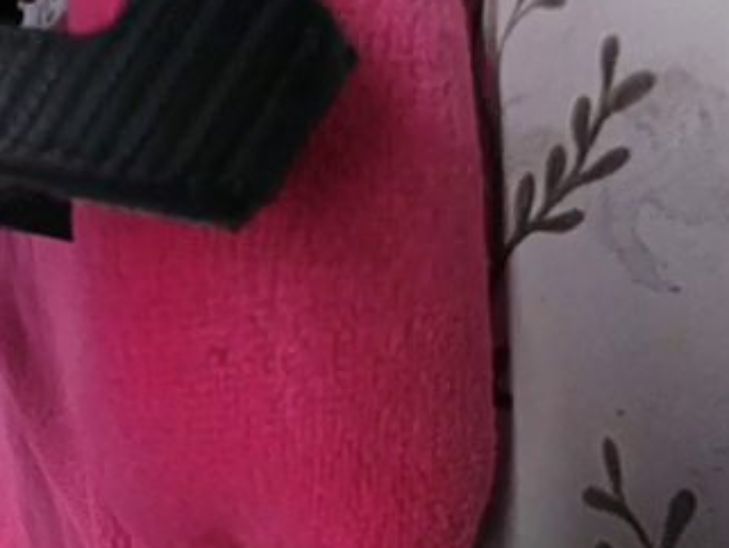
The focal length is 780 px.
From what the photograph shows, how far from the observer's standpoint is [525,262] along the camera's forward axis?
9.1 centimetres

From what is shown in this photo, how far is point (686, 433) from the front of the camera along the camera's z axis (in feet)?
0.253

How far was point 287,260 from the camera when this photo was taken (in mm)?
69

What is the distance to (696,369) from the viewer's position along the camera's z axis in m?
0.076

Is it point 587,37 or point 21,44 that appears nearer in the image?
point 21,44

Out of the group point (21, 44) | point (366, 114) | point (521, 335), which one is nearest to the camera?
point (21, 44)

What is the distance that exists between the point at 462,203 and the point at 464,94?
0.042 feet

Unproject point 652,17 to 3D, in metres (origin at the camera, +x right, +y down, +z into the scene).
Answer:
(0.031, -0.027, 0.076)

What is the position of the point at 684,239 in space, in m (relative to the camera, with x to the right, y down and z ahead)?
(0.033, -0.003, 0.076)

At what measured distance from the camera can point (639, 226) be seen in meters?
0.080

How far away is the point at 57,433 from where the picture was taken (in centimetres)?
17.8

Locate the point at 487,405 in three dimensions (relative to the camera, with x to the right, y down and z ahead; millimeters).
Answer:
(14, 15, 86)

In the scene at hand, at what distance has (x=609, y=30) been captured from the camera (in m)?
0.080

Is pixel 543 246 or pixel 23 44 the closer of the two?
pixel 23 44

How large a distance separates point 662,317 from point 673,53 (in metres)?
0.028

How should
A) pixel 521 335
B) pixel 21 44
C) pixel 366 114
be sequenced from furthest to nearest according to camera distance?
pixel 521 335 > pixel 366 114 > pixel 21 44

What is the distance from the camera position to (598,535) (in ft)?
0.281

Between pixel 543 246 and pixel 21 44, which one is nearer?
pixel 21 44

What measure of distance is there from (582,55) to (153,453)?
2.50 inches

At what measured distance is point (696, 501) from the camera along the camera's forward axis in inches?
3.01

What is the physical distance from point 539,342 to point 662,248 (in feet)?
0.064

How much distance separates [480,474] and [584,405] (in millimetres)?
14

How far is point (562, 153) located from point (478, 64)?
1.7 centimetres
